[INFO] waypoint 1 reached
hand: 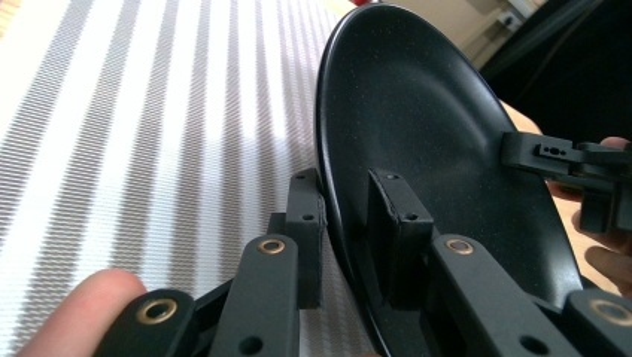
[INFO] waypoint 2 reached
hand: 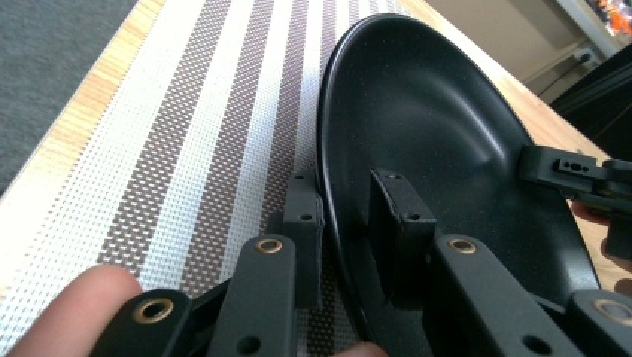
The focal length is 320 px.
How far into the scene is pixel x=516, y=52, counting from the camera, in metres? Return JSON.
{"result_m": 1.324}
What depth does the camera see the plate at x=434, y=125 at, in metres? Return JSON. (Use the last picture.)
{"result_m": 0.201}
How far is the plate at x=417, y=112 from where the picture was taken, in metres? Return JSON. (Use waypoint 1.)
{"result_m": 0.197}
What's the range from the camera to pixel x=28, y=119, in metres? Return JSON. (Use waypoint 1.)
{"result_m": 0.136}
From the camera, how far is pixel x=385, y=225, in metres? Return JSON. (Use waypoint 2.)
{"result_m": 0.084}
